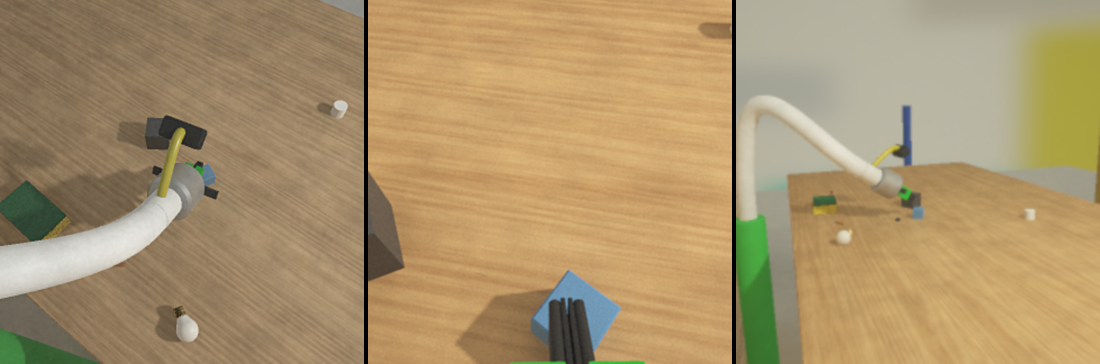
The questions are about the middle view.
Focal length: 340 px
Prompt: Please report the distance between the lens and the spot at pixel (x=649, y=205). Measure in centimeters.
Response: 21.6

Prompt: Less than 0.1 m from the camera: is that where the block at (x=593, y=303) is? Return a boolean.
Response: False

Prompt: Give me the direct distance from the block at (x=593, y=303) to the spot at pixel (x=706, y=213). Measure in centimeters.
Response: 10.5

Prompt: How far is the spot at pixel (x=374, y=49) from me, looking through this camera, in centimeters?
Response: 29.8

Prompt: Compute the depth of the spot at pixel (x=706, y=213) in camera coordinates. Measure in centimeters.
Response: 21.4

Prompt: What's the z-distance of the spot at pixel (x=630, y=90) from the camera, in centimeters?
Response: 27.7

